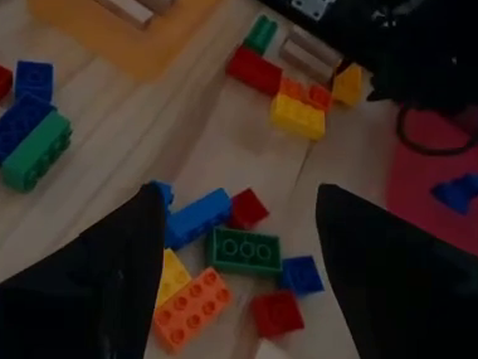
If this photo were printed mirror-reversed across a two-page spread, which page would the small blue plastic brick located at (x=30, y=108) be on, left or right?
Right

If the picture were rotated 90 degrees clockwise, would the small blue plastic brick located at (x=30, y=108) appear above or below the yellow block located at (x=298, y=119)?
Above

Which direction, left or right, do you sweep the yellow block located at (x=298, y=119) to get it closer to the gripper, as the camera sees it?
Left

